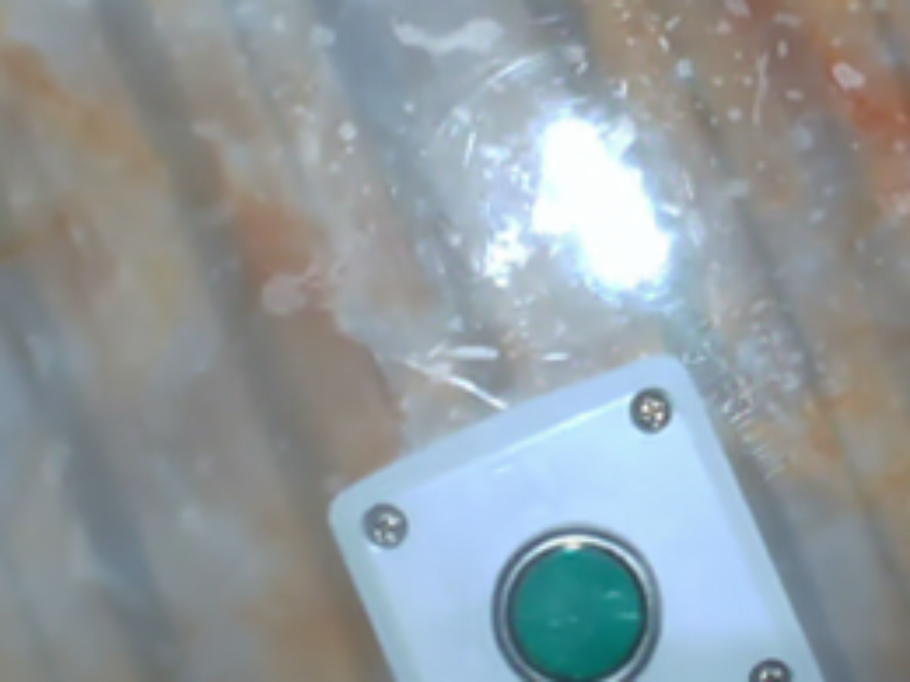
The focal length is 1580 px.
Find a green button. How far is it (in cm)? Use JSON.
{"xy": [579, 617], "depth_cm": 27.1}
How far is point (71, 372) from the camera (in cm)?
35.3
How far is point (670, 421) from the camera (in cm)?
28.3
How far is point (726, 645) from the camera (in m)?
0.279
